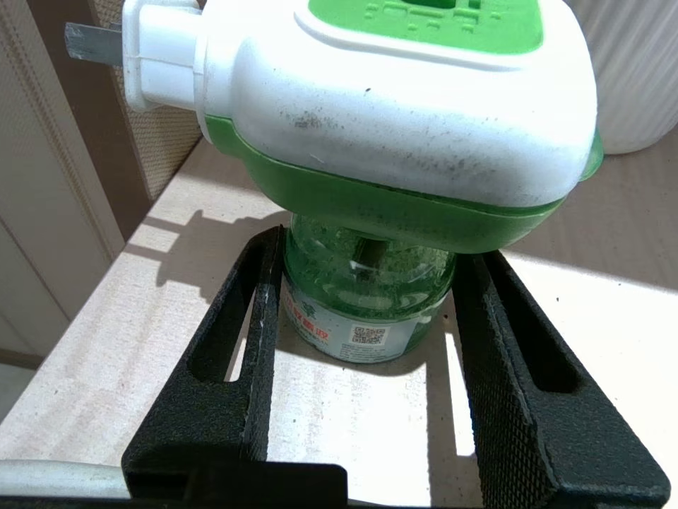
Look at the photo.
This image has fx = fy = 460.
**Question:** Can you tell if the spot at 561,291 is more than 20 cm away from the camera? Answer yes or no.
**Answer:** no

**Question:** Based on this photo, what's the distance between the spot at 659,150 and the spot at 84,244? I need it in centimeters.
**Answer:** 59.2

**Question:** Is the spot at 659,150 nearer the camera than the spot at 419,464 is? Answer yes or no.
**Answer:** no

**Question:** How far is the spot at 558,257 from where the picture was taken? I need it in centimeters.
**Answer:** 16.0

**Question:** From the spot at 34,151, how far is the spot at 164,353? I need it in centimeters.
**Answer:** 44.2

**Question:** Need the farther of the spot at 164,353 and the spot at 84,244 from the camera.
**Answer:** spot at 84,244

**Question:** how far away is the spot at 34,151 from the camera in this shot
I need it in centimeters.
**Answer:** 45.5

